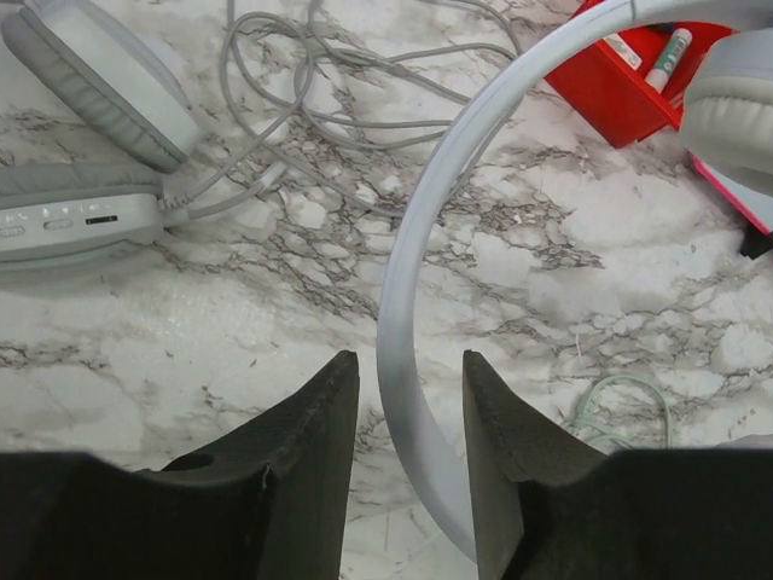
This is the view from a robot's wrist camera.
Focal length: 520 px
Prompt: Scanning the photo bottom row first and moving up, which gets encountered later, the curved pale headband seen at (433, 464) or the padded cup seen at (3, 187)?
Response: the padded cup

Prompt: Would a left-to-right scan of this photo reach the padded cup seen at (3, 187) before the curved pale headband seen at (433, 464)?
Response: yes

Prompt: Suppose the padded cup seen at (3, 187) and the curved pale headband seen at (433, 464) switched positions. On which side of the padded cup seen at (3, 187) would the curved pale headband seen at (433, 464) then be, left or right?
Response: left

Prompt: If y counts upward from the bottom of the image, does min(y of the padded cup seen at (3, 187), y of the curved pale headband seen at (433, 464)) equal the y of the padded cup seen at (3, 187)?
Response: no

